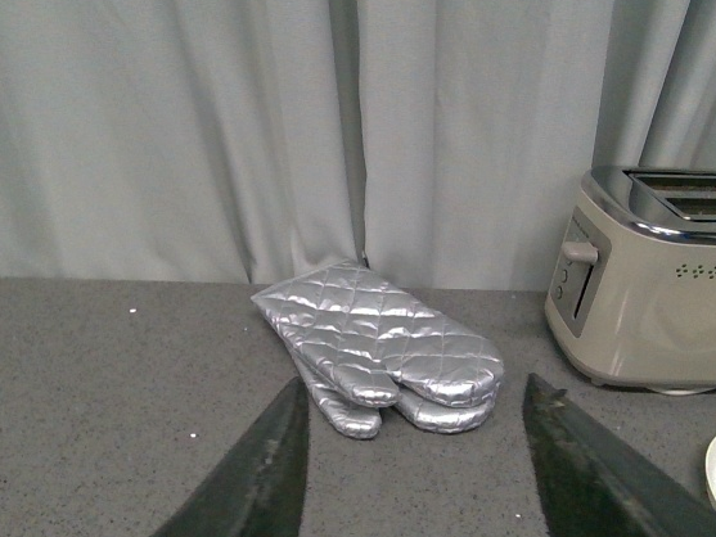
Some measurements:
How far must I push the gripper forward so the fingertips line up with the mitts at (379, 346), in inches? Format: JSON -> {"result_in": 14.0}
